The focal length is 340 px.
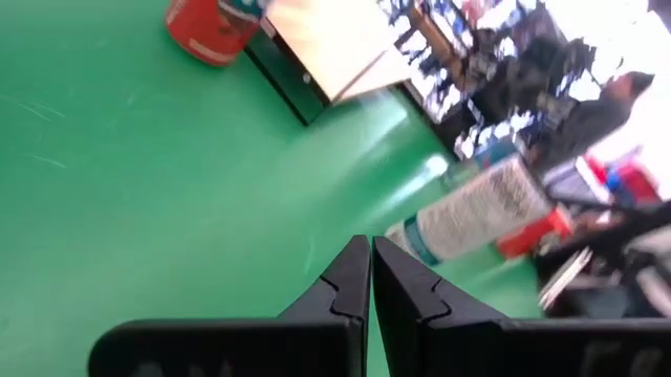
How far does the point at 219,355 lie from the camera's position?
1.41 inches

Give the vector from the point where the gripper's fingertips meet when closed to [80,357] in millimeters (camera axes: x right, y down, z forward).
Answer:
(-125, 54, 39)

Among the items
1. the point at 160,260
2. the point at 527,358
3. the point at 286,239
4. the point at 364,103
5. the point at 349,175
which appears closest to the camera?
the point at 527,358

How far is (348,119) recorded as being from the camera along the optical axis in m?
0.516

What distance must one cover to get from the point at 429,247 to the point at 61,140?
11.41 inches

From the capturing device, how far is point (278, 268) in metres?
0.265

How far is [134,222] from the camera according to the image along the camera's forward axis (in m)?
0.199

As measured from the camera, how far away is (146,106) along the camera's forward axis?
25.2 cm

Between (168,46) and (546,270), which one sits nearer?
(168,46)

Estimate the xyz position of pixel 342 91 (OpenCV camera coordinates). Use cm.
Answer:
(0.4, -11.5, 38.9)

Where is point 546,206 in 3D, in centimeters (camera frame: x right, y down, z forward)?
(16.8, 1.2, 27.2)

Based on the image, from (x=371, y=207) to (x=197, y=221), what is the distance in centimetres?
23.7

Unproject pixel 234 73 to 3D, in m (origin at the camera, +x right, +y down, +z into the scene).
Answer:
(-0.111, -0.125, 0.358)

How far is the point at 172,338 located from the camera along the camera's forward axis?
0.035 meters

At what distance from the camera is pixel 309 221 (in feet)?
1.079

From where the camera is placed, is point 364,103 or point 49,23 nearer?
point 49,23

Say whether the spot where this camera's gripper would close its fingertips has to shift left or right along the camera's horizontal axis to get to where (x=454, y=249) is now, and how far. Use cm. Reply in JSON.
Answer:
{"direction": "right", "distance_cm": 9.6}

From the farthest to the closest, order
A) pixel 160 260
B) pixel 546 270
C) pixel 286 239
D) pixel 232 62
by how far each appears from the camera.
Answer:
pixel 546 270 → pixel 232 62 → pixel 286 239 → pixel 160 260

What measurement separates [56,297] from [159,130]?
135 mm

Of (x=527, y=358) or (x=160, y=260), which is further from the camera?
(x=160, y=260)

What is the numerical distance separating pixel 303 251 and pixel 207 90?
0.174m

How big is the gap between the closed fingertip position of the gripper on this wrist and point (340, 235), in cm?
24.6

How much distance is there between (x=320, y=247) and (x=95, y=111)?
20.2 centimetres

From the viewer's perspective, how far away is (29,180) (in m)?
0.170

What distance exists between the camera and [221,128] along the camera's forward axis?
0.994ft

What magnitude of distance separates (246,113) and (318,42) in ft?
0.468

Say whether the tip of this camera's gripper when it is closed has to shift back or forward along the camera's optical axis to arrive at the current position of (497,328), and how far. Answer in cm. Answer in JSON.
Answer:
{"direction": "back", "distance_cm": 7.3}
